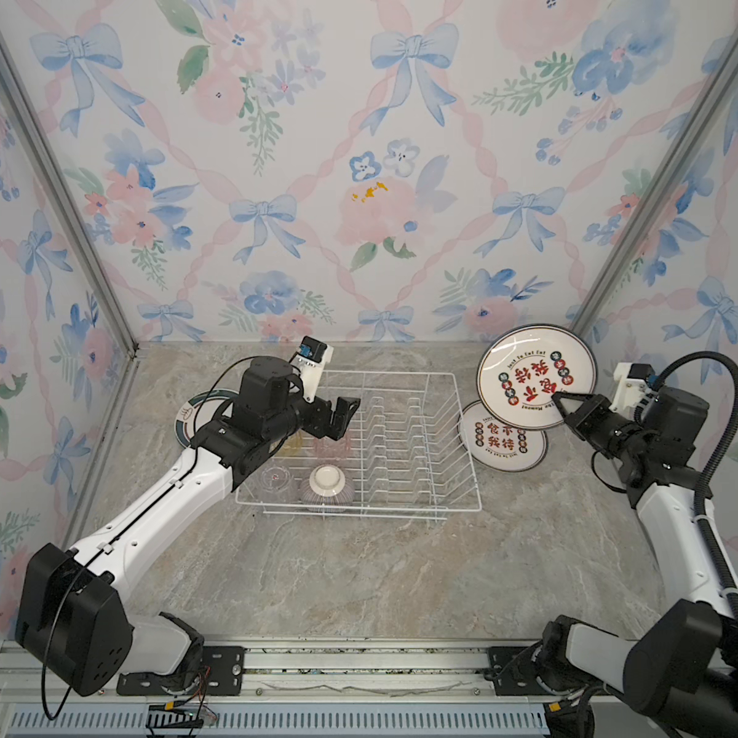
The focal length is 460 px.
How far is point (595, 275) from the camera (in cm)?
109.8
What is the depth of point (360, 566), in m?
0.871
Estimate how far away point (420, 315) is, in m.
1.199
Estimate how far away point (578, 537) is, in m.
0.904
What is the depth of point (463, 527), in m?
0.918
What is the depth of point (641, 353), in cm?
99.9
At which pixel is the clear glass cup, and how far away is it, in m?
(275, 478), 0.861 m
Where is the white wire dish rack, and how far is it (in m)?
(403, 449), 1.025 m
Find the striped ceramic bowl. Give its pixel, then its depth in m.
(327, 481), 0.893 m
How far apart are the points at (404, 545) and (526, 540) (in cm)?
24.1
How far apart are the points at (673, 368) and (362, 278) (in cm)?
65.1
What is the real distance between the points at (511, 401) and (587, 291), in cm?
49.7
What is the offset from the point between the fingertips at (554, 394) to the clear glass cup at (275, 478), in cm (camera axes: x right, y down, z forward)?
-49.6, 15.7, 5.5
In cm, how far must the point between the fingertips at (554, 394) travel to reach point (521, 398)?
5.4
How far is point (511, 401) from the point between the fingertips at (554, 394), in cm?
7.1
